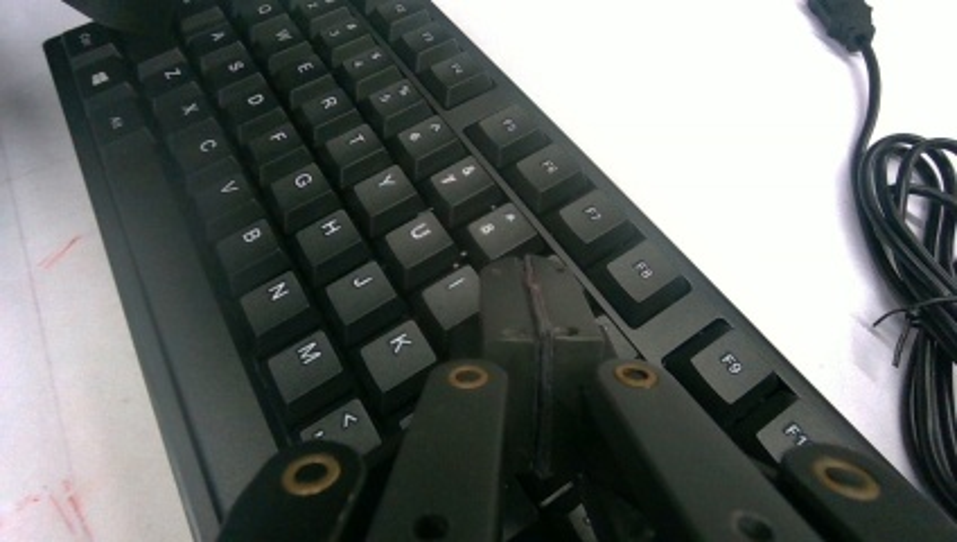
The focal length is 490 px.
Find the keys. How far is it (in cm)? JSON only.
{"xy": [328, 238], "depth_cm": 12.7}
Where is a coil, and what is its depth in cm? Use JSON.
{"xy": [903, 224], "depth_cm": 14.1}
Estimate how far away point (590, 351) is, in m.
0.073
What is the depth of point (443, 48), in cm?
15.9
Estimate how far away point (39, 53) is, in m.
0.194
